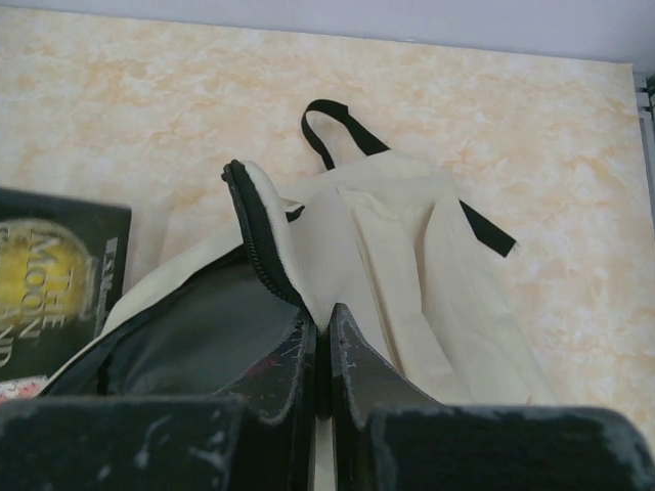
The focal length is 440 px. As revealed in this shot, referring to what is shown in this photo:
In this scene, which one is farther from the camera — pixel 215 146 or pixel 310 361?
pixel 215 146

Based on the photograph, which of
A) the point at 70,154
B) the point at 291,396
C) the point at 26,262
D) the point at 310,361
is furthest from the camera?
the point at 70,154

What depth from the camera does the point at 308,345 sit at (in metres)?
0.104

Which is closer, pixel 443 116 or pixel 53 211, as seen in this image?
pixel 53 211

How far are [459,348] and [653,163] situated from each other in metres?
0.384

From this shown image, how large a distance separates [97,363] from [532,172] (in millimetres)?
509

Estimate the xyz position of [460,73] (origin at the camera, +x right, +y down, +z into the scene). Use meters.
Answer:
(0.171, -0.222, 0.565)

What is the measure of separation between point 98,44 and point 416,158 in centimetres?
43.8

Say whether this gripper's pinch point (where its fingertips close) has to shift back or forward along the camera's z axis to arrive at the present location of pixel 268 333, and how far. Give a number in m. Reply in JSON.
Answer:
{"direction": "forward", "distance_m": 0.274}

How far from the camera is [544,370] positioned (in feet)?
1.475

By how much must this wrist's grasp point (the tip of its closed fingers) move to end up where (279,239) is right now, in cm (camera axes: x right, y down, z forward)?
(-1.6, -2.3, 0.0)

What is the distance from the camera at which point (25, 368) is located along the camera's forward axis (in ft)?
1.170

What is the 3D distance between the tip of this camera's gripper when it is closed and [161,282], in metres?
0.288

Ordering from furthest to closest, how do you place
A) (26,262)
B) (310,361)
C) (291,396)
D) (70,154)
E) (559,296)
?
(70,154)
(559,296)
(26,262)
(310,361)
(291,396)

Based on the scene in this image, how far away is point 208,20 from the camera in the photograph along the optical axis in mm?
585

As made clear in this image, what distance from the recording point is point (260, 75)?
56.4cm

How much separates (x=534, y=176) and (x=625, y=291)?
0.162 meters

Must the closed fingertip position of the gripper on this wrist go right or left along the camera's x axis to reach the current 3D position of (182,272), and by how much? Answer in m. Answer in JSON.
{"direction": "left", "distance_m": 0.129}

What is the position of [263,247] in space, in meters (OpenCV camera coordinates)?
(-0.021, 0.001, 0.150)

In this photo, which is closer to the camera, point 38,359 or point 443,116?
point 38,359

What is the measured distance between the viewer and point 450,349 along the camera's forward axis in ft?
1.371

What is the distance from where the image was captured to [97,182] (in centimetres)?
51.7

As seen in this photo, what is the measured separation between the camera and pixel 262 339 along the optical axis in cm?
42.2

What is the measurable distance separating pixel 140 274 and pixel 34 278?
0.417ft

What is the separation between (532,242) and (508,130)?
146 millimetres

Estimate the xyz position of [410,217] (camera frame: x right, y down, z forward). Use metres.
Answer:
(0.088, -0.030, 0.464)

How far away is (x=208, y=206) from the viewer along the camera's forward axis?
0.508 m
